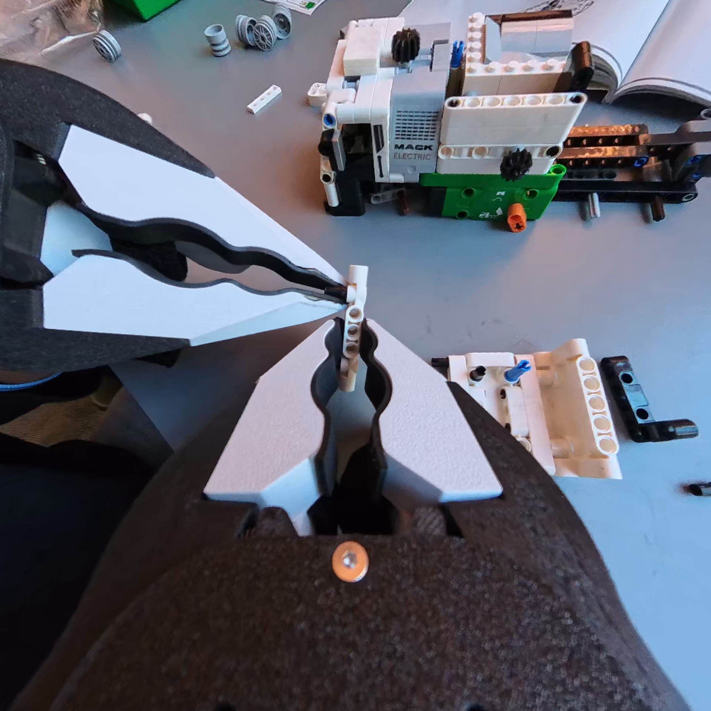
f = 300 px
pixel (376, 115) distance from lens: 136 mm
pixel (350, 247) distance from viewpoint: 188 mm
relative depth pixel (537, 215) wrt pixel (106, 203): 78 mm
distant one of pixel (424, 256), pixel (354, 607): Pixel (424, 256)
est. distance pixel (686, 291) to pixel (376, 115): 179 mm
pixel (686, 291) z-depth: 154 mm
